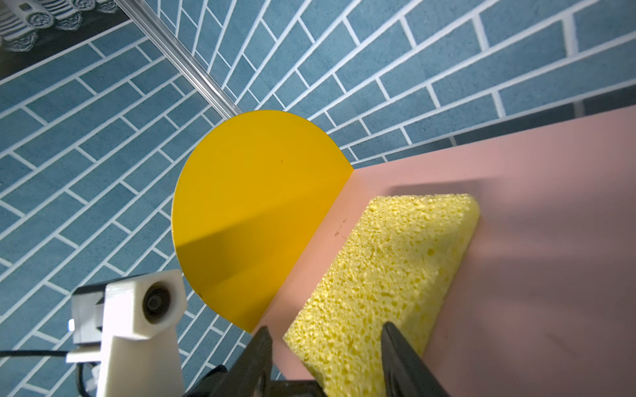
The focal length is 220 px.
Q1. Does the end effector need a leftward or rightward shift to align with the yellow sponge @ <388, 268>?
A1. right

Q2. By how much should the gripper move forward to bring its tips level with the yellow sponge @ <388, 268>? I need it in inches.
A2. 1.5

